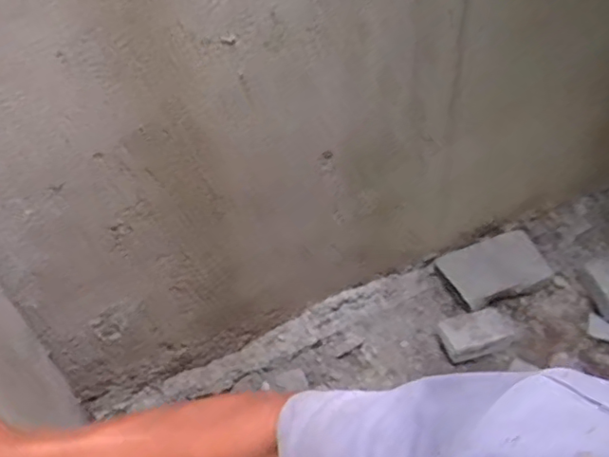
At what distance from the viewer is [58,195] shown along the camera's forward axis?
114.6cm

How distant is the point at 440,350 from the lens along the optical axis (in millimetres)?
1693

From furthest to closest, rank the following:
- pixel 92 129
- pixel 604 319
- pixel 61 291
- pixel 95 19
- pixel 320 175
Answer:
pixel 604 319, pixel 320 175, pixel 61 291, pixel 92 129, pixel 95 19

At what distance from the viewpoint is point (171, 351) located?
5.129ft

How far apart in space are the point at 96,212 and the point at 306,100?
0.506 m

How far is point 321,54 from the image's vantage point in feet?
4.012

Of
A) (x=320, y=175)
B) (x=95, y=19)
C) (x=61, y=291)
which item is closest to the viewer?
(x=95, y=19)

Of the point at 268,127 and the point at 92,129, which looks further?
the point at 268,127

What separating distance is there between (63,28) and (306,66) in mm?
486

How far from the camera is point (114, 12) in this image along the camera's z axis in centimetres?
97.3

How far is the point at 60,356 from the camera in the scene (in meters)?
1.384

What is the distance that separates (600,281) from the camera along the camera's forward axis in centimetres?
164.5

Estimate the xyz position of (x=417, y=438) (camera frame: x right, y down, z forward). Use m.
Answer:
(0.063, 0.117, 0.332)

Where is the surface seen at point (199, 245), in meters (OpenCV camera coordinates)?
(-0.243, 0.039, 1.382)

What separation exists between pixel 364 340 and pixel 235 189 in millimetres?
694

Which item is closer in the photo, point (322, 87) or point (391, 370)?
point (322, 87)

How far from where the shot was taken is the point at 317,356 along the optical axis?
1724mm

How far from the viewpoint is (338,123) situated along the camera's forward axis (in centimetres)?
139.8

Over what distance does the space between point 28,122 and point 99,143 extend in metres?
0.129

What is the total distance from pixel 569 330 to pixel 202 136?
1187mm

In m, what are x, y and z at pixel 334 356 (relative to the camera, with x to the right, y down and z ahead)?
(0.087, 0.375, 1.734)

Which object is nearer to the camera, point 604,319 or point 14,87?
point 14,87

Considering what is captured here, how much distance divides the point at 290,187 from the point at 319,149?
114 mm
